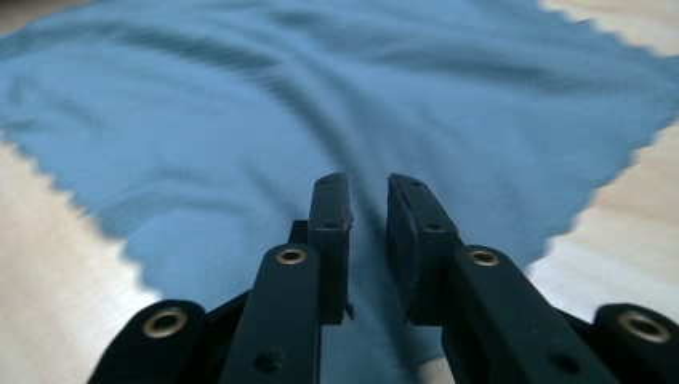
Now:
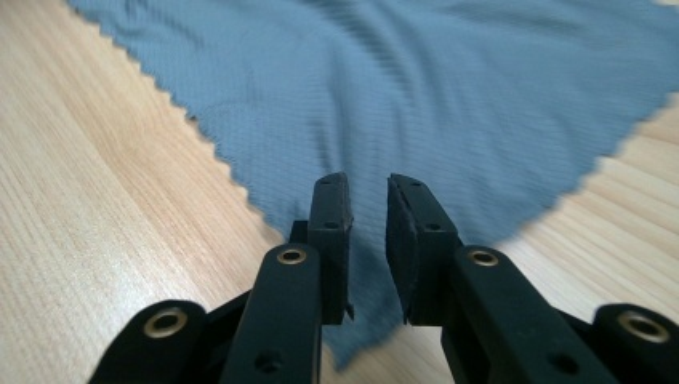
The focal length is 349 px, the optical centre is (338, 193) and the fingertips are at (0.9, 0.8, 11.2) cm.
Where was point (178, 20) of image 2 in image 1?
[76, 102]
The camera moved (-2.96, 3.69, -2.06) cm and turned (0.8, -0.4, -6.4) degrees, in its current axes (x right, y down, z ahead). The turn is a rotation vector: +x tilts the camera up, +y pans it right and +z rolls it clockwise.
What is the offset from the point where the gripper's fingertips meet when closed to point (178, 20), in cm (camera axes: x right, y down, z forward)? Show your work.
Match in image 1: (76, 102)
Lens distortion: small
With the camera's turn undone = (76, 102) rotated by (-0.8, 0.4, 6.4) degrees = (92, 79)
Parallax in x = 92 - 178 = -86 px
Pixels from centre = 92 - 338 = -246 px
Depth = (focal length * move right - pixels from centre * move ahead) / parallax = (349 * (-2.96) - (-246) * (-2.06)) / (-86) = (-1033.04 - 506.76) / (-86) = -1539.8 / (-86) = 17.9 cm
Right of the camera: about -8.3 cm
Down from the camera: about -9.0 cm
From the fingertips = (right, down, depth) - fingertips = (-8.3, -9.0, 17.9) - (0.9, 0.8, 11.2) = (-9.2, -9.8, 6.7) cm
Between the fingers? no
